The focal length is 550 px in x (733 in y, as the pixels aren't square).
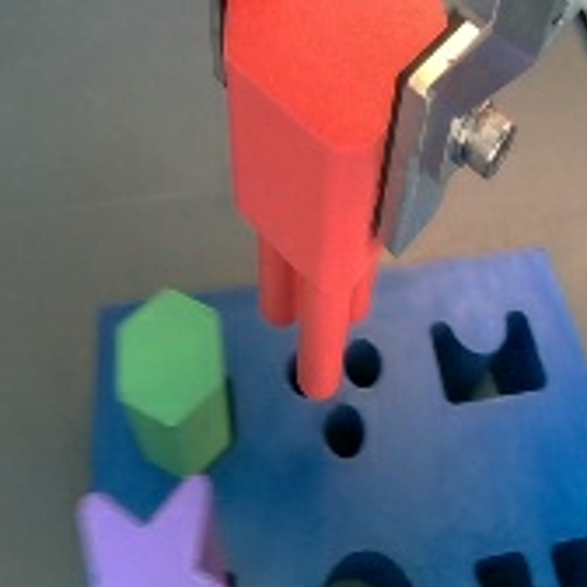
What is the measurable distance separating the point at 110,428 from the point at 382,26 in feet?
0.570

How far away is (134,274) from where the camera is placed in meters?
0.326

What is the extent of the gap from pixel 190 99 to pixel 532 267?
24.0 centimetres

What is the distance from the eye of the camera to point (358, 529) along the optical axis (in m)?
0.228

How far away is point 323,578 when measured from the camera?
0.724 feet

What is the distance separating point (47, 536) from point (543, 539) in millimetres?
225

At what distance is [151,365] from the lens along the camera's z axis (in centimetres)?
19.6

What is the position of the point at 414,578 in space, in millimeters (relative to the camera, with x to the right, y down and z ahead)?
(48, 84, 223)

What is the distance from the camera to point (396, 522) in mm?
230

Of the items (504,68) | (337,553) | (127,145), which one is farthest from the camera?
(127,145)

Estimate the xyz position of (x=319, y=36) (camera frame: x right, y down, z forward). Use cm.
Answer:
(0.6, -4.7, 13.0)

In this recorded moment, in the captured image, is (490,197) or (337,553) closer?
(337,553)

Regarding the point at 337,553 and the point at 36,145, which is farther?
the point at 36,145

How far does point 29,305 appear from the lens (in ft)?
1.030

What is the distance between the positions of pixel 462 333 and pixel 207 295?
0.405 feet

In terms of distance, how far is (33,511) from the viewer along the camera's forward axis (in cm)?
27.1

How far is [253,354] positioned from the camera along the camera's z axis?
256 mm

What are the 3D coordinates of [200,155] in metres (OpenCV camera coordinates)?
(-0.062, -0.070, 0.364)

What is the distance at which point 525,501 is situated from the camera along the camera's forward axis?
0.776 ft

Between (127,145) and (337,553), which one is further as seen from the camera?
(127,145)

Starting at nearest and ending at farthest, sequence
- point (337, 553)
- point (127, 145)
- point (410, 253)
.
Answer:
point (337, 553) → point (410, 253) → point (127, 145)

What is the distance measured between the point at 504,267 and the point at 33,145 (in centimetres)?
30.2

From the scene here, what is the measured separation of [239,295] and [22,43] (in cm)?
26.1
